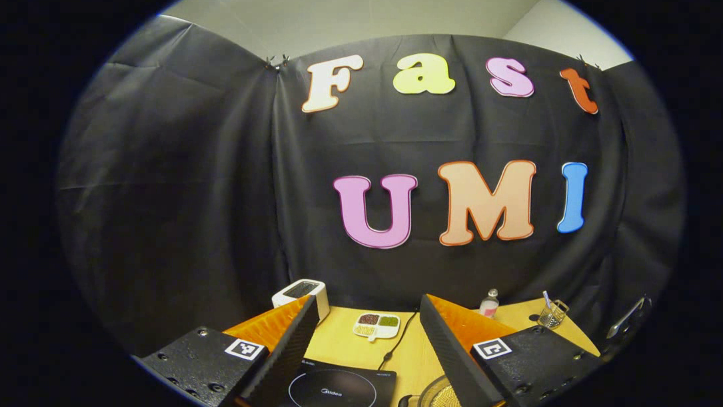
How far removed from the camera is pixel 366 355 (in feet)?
1.578

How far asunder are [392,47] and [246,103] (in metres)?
0.614

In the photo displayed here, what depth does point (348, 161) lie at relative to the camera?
2.294ft

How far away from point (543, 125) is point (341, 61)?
0.796 m

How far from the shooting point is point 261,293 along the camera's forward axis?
2.285 feet

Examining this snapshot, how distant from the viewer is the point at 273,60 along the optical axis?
2.591ft

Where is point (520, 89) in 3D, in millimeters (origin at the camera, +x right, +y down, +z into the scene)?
(532, -438, 470)

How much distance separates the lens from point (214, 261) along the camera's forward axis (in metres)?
0.517

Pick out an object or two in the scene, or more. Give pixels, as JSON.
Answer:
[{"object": "pot", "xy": [439, 405]}, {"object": "cooktop", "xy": [336, 393]}]

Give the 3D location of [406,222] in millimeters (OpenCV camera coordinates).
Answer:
(144, 69, 663)

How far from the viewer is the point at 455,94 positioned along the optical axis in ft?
1.807

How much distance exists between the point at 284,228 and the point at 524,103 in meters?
1.060

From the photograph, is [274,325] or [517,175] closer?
[274,325]

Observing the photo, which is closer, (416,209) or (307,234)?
(416,209)

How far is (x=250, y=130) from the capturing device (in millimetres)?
690

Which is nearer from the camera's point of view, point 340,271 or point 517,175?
point 517,175

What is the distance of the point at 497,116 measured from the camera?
51.4cm

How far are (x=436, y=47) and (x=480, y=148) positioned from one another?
479 millimetres
